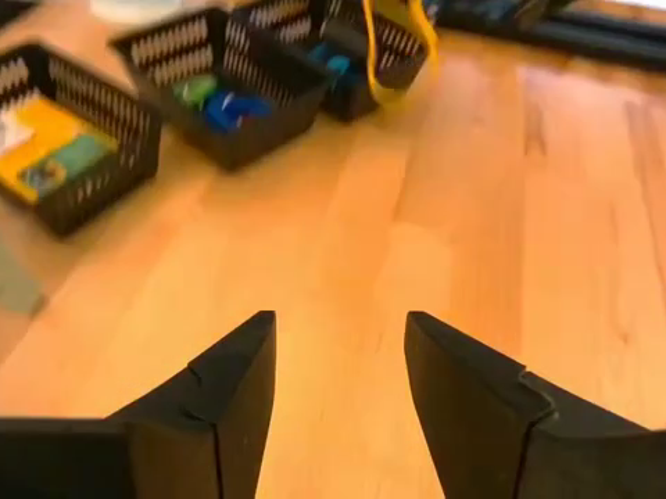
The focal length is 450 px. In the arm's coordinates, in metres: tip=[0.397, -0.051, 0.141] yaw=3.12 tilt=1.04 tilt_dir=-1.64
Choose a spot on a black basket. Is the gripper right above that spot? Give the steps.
Black basket: at (200, 43)
Going straight down, the gripper lands at: (294, 479)
Error right in the image ≈ -0.093 m
Error up in the image ≈ 0.351 m
Image right, in the arm's axes = (cos(yaw), sin(yaw)) = (cos(3.12), sin(3.12)) = (-1.000, 0.022)
Image up, in the arm's axes = (-sin(yaw), cos(yaw)) = (-0.022, -1.000)
Move = error right * image right + error up * image up = -0.093 * (-1.000, 0.022) + 0.351 * (-0.022, -1.000) = (0.085, -0.353) m
New position = tip + move = (0.397, -0.051) + (0.085, -0.353) = (0.482, -0.404) m
Length of the move = sqrt(0.085^2 + (-0.353)^2) = 0.363 m
Lined up (within 0.02 m)? 0.363 >= 0.02, so no
